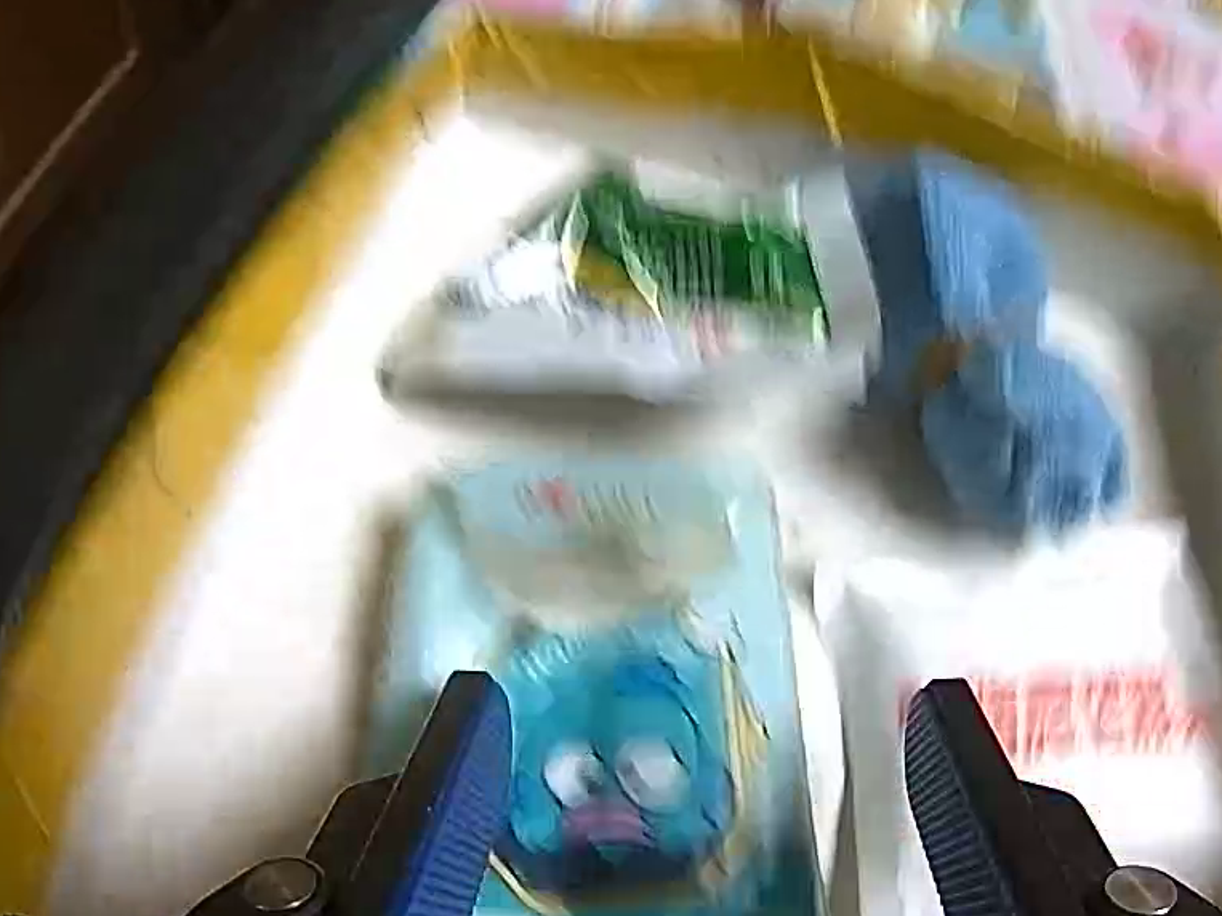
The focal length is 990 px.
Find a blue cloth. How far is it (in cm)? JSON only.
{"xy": [1022, 442], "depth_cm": 14.9}
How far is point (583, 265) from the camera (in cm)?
16.6
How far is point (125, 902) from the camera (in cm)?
10.8
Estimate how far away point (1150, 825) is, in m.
0.147
